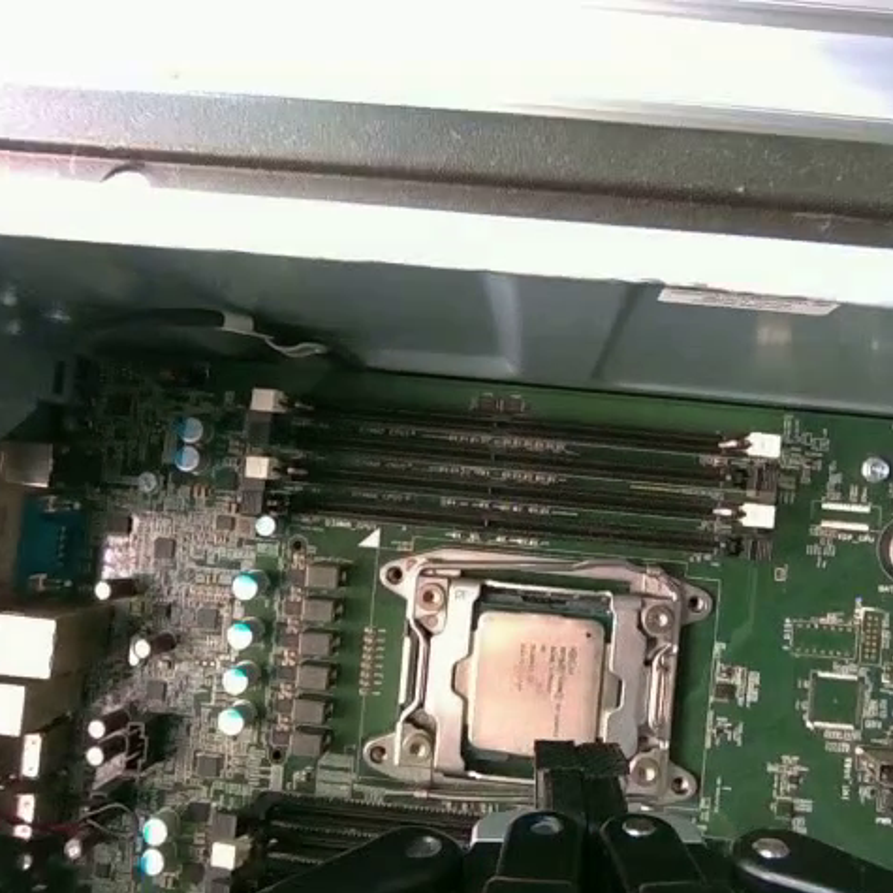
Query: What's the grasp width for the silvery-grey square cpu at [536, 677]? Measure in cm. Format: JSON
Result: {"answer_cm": 4.1}
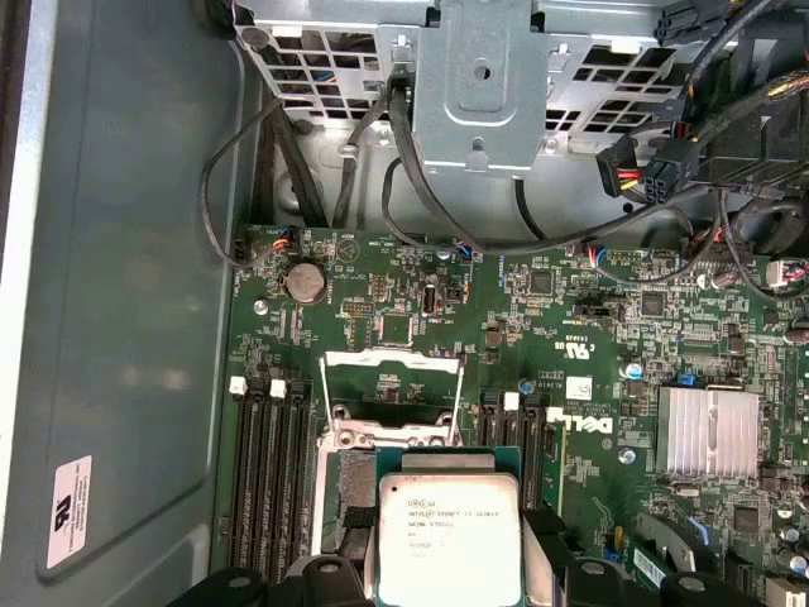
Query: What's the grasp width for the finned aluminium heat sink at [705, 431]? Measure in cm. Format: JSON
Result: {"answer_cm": 4.8}
